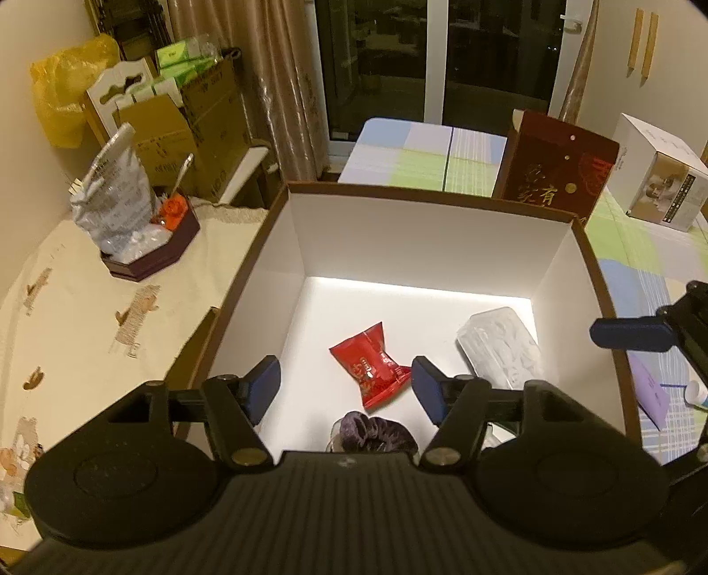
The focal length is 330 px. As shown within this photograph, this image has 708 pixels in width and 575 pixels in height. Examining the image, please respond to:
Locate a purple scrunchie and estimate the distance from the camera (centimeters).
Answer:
(374, 435), 20.6 centimeters

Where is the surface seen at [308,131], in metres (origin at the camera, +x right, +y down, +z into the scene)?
(-0.180, -0.685, 1.374)

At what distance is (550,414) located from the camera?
0.075 m

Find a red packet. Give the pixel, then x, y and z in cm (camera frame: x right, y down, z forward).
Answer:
(370,363), at (1.7, 6.3, 25.5)

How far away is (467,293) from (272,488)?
29.1 centimetres

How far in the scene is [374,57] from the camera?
4.536 ft

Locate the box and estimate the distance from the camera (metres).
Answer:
(424, 230), 0.259 metres

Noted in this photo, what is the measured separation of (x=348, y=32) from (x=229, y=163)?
99.1 centimetres

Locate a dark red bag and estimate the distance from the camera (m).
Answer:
[555,170], 0.251 m

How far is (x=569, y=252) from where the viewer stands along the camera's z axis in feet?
0.735

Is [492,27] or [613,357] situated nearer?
[613,357]

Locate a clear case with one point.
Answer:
(500,347)

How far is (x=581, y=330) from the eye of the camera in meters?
0.196

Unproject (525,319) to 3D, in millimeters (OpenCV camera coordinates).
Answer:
(172, 35, 289)

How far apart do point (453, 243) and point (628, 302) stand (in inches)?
10.21

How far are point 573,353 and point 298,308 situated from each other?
0.792ft

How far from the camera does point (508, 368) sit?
0.768 feet

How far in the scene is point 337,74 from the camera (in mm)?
1496

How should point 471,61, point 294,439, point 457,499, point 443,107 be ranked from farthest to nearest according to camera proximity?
1. point 443,107
2. point 471,61
3. point 294,439
4. point 457,499

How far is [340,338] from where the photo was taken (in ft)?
0.949

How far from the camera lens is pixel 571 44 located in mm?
926

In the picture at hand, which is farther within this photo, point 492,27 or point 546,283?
point 492,27
